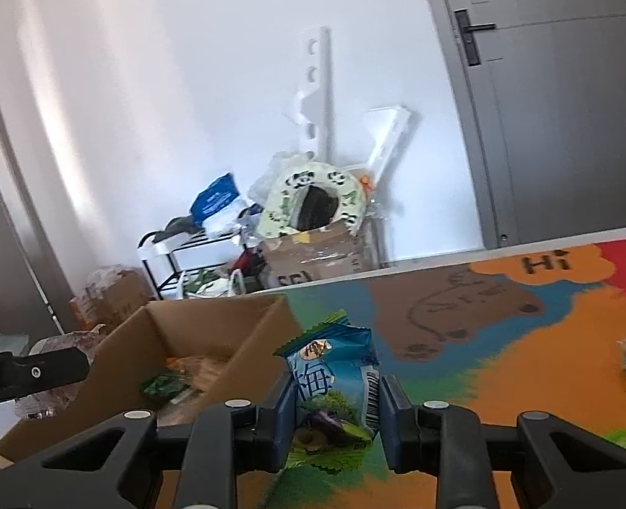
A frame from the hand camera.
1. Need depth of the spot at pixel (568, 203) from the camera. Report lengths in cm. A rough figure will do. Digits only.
179
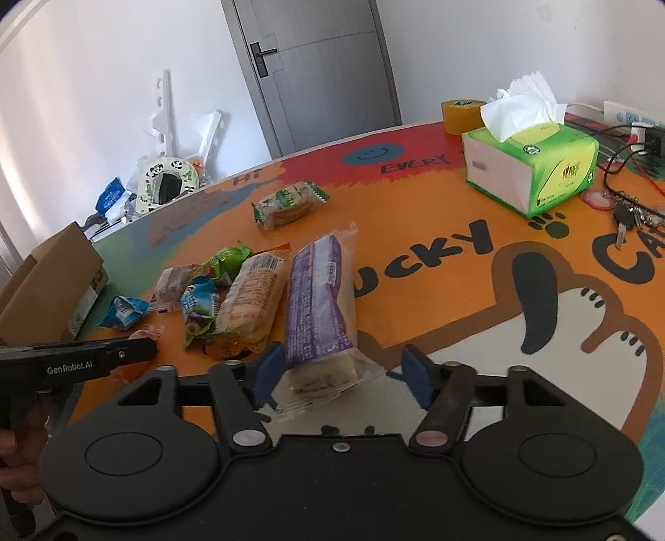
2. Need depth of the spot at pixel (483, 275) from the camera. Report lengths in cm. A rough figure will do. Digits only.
21
